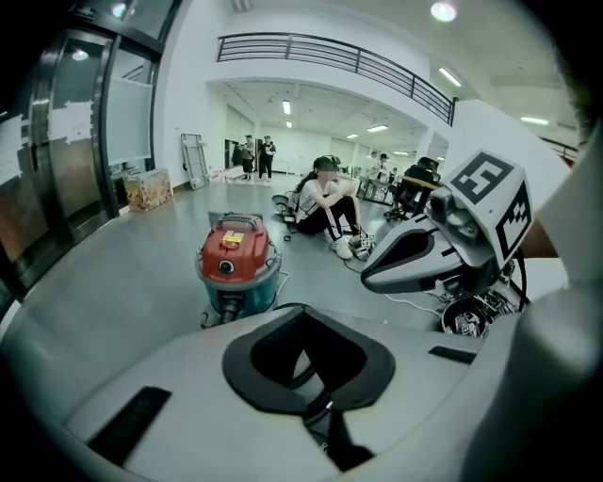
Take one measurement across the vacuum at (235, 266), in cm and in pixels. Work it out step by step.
Real span ~ 27.7 cm
Edge pixels: (201, 280), (276, 250)
Span in the image = sqrt((276 - 201)**2 + (280 - 250)**2) = 81 px
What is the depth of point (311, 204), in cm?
128.1
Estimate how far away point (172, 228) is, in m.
1.178
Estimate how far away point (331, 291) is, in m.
0.860
